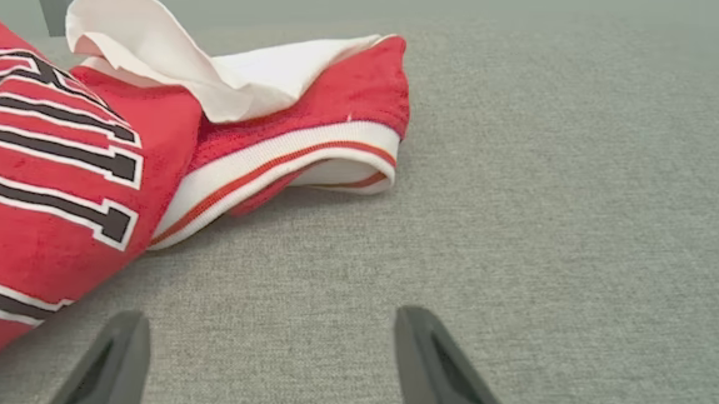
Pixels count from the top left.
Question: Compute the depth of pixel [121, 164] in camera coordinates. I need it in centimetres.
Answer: I'd estimate 18.5 cm.

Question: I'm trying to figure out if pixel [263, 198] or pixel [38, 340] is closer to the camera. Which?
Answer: Pixel [38, 340] is closer.

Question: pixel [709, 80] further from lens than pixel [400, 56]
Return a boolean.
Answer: true

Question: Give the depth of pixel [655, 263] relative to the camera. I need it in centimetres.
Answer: About 23.3 cm.

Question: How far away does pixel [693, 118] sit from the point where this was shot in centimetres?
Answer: It's roughly 32.6 cm from the lens.

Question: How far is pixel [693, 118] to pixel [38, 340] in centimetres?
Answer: The distance is about 30.5 cm.

